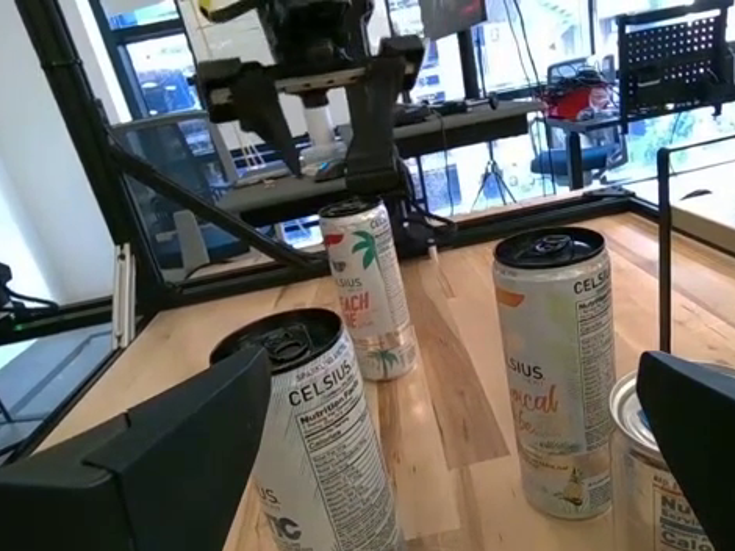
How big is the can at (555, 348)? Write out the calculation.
Actual size ≈ 16.0 cm
Edge pixels: (548, 230), (567, 517)
Apparent size = √((567 − 548)² + (517 − 230)²) = 288 px
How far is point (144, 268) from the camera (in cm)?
71.5
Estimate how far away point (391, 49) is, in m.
0.408
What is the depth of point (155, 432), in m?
0.068
